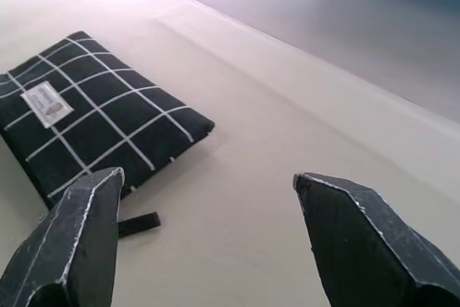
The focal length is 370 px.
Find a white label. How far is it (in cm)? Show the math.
Location: (47, 104)
Edges: (33, 112), (58, 94)
Size in pixels = √((58 - 33)² + (112 - 94)²) = 31 px
Actual size ≈ 2.4 cm
Depth = focal length × actual size / size in pixels = 370 × 2.4 / 31 = 28.6 cm
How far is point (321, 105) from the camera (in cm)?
27.0
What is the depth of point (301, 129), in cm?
25.7
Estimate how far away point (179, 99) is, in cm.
29.6
